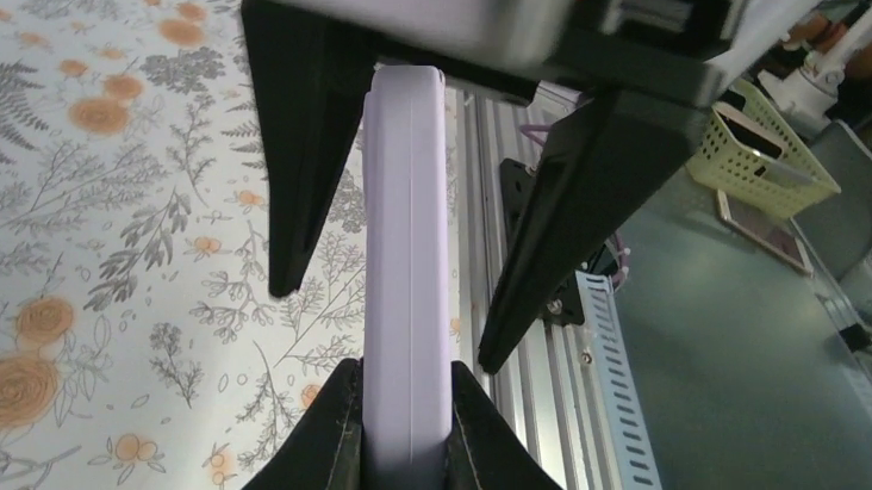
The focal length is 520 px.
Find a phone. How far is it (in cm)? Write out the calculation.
Pixel: (748, 221)
Edges: (717, 199), (810, 261)
Span in pixels = √((810 - 717)² + (261 - 199)²) = 112 px
Real span ≈ 16.3 cm
Distance = focal length · real span / span in pixels = 520 · 16.3 / 112 = 75.7 cm
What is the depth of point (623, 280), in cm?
53.4
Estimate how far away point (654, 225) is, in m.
0.642
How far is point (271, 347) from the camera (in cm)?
33.6
